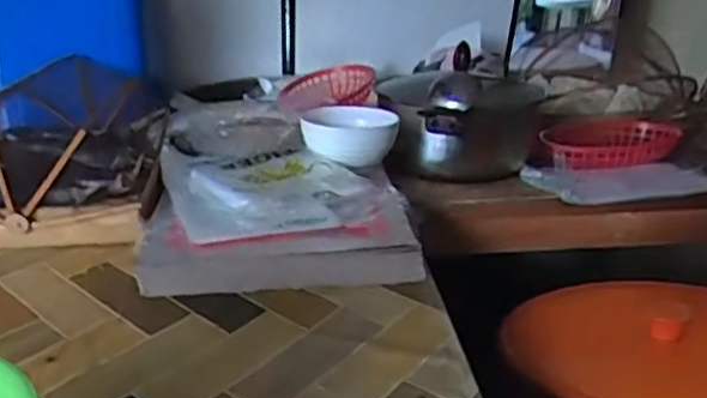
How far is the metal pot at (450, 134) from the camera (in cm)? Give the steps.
Edge pixels: (381, 105), (539, 124)
True size ≈ 21.8 cm
Apparent size = √((539 - 381)² + (124 - 105)²) = 159 px
Focal length ≈ 760 px
Distance from the camera = focal length · true size / apparent size = 760 · 21.8 / 159 = 104.2 cm
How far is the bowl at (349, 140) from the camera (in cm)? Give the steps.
Edge pixels: (301, 130), (398, 130)
True size ≈ 12.8 cm
Apparent size = 398 - 301 = 97 px
Distance from the camera = focal length · true size / apparent size = 760 · 12.8 / 97 = 100.3 cm
